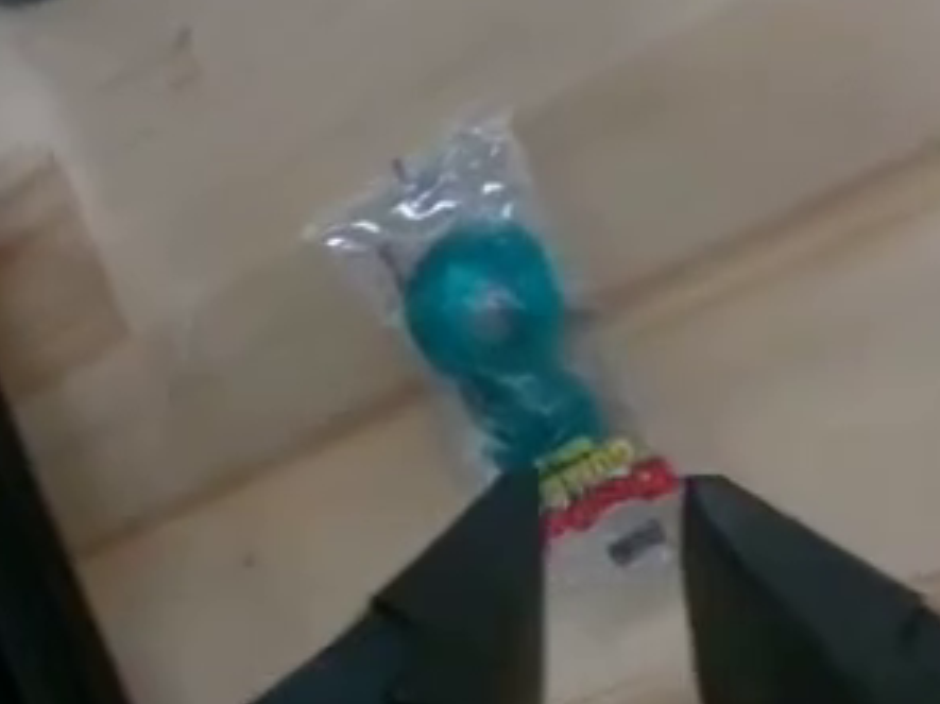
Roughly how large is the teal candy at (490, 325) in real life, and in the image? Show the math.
Physical size ≈ 3.7 cm
Edge pixels: (452, 234), (546, 454)
Size in the image = sqrt((546 - 452)^2 + (454 - 234)^2) = 239 px
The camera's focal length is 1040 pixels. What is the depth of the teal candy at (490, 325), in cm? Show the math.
Distance = focal length * physical size / size in the image = 1040 * 3.7 / 239 = 16.1 cm
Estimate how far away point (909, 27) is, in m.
0.141
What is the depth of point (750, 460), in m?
0.153
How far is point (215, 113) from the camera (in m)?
0.180
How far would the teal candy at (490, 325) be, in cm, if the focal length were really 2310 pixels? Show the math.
Distance = focal length * physical size / size in the image = 2310 * 3.7 / 239 = 35.8 cm
